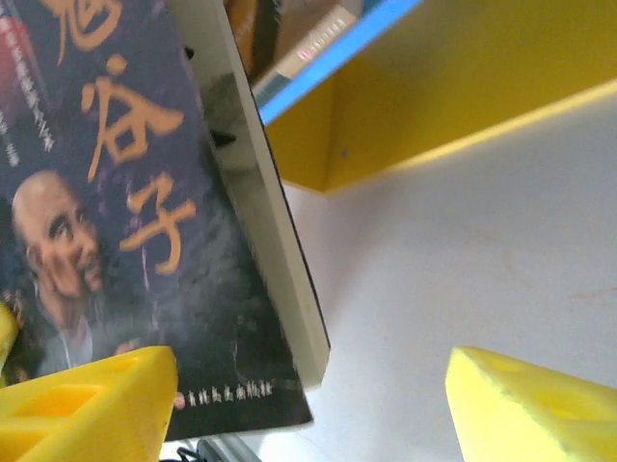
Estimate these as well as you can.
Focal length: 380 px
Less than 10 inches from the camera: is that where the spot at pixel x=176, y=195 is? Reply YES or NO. YES
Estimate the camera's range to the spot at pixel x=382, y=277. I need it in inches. 12.9 inches
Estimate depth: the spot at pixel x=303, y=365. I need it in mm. 154 millimeters
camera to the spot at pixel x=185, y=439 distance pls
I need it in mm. 143 millimeters
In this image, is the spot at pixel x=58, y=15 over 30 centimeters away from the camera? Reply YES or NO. NO
